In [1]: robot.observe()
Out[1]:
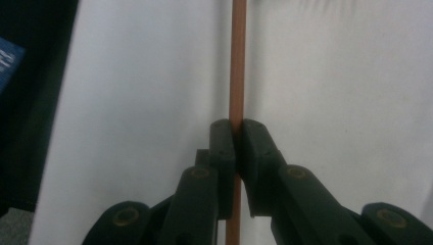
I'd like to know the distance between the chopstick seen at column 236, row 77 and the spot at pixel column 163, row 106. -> 5.3 centimetres.
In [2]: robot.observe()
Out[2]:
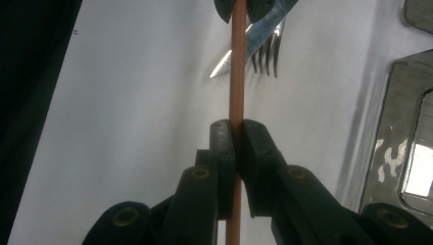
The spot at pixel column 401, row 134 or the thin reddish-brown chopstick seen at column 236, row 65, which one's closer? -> The thin reddish-brown chopstick seen at column 236, row 65.
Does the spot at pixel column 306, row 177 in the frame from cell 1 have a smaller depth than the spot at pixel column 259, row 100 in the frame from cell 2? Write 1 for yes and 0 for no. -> 1
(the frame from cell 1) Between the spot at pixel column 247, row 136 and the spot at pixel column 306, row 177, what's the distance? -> 2.6 centimetres.
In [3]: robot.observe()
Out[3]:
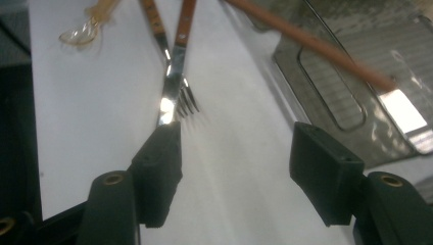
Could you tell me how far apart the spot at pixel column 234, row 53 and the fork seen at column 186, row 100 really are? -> 8.1 centimetres.
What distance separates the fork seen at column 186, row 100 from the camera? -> 21.5 centimetres.
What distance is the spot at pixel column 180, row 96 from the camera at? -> 21.6 centimetres.
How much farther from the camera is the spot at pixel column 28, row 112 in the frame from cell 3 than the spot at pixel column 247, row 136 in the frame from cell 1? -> 16.9 centimetres.
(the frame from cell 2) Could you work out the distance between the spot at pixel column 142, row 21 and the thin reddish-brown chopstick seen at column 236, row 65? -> 9.7 centimetres.
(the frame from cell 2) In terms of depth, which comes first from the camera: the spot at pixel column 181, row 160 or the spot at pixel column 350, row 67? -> The spot at pixel column 181, row 160.
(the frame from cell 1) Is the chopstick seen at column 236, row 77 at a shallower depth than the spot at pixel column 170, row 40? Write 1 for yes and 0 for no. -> 1
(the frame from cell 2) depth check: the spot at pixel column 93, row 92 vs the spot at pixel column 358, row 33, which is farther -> The spot at pixel column 358, row 33.
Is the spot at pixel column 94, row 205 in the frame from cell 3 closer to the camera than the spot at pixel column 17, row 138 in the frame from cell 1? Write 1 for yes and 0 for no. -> 1
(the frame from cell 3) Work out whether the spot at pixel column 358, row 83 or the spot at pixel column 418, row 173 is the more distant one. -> The spot at pixel column 418, row 173.
